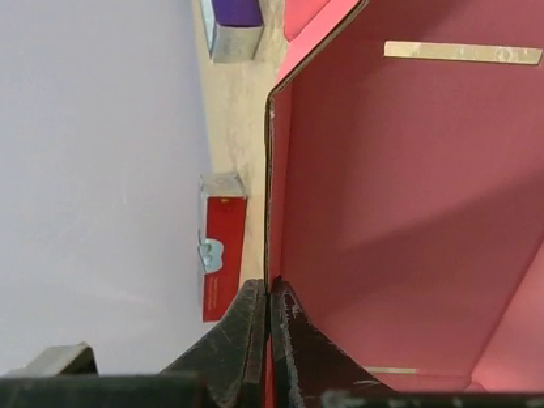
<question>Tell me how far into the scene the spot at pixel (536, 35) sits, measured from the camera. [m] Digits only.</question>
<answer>0.115</answer>
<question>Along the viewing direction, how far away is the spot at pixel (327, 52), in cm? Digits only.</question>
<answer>11.5</answer>
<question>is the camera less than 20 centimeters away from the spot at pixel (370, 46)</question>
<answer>Yes</answer>
